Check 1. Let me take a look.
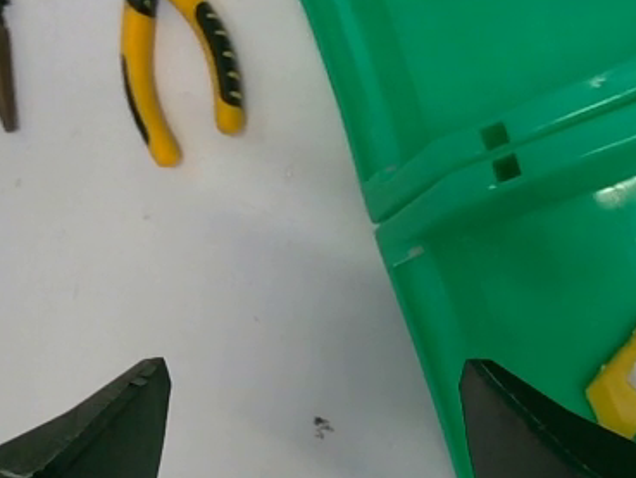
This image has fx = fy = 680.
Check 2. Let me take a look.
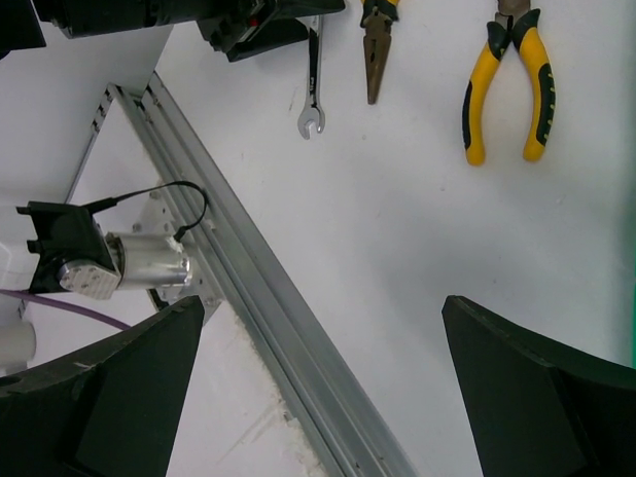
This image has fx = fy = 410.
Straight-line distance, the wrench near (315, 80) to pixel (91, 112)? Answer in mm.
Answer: Around 496mm.
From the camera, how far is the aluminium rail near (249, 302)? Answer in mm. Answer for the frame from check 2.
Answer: Around 432mm.
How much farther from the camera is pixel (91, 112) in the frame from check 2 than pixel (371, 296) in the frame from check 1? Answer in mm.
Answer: 408mm.
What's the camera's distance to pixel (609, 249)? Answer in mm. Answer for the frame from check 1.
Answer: Around 243mm.
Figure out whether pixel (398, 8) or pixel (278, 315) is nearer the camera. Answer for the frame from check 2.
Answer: Pixel (398, 8).
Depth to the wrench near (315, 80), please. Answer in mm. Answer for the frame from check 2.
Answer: Around 377mm.
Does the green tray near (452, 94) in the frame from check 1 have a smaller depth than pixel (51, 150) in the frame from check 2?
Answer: Yes.
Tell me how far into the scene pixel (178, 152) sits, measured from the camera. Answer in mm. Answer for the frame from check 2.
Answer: Around 528mm.
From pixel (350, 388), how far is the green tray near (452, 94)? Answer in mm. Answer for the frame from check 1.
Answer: Around 127mm.
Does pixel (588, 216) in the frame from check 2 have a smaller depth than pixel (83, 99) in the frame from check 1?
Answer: Yes.
